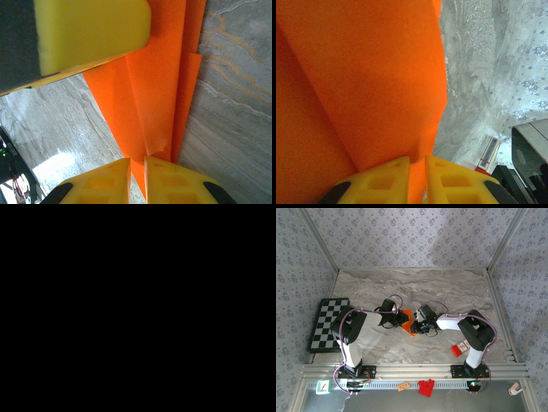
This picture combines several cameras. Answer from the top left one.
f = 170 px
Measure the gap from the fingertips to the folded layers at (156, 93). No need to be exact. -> Roughly 4 centimetres
